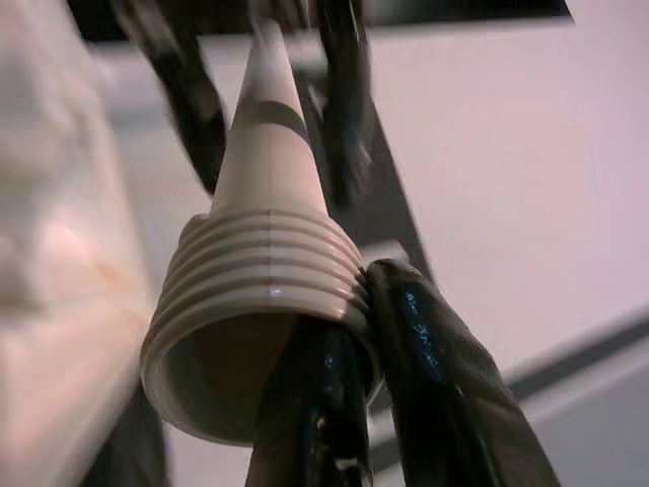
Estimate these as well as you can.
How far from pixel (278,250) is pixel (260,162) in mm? Around 37 mm.
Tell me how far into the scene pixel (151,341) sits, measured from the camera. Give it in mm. Around 72 mm.
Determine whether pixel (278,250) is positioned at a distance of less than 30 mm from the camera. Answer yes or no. No.
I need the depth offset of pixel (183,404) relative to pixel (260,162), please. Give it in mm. Around -21 mm.
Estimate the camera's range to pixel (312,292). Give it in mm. Around 69 mm.
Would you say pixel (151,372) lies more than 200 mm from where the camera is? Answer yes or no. No.
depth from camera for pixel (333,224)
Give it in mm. Around 84 mm.
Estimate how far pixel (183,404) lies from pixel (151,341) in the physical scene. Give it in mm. Around 17 mm.
